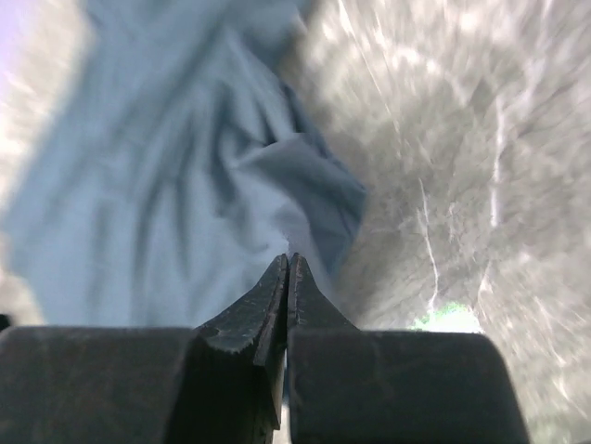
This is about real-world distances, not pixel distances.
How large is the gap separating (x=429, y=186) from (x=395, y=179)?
2.4cm

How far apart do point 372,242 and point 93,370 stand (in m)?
0.259

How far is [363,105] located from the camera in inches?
10.71

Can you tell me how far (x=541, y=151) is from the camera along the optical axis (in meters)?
0.217

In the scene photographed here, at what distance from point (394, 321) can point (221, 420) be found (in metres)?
0.249

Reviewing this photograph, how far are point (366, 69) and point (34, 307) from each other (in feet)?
1.998

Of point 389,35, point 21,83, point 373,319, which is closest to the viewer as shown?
point 389,35

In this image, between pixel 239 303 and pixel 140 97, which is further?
pixel 140 97

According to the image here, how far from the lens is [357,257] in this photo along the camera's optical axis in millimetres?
286

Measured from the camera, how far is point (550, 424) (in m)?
0.229

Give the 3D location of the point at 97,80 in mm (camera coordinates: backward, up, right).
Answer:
(-436, 169, -236)

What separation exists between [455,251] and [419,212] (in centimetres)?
3.6

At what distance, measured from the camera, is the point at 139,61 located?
39.2cm

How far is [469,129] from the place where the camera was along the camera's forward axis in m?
0.236

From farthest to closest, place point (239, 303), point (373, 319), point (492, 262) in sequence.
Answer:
point (373, 319), point (492, 262), point (239, 303)

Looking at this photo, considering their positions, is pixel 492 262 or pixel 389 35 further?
pixel 389 35

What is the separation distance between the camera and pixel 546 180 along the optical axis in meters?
0.217

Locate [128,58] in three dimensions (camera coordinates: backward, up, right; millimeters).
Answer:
(-402, 181, -184)

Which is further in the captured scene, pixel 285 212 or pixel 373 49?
pixel 285 212

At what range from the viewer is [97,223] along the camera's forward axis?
1.516 feet

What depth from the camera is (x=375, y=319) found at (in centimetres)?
28.4

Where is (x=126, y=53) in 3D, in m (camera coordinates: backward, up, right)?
(-0.403, 0.187, -0.187)

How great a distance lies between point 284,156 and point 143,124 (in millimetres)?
184
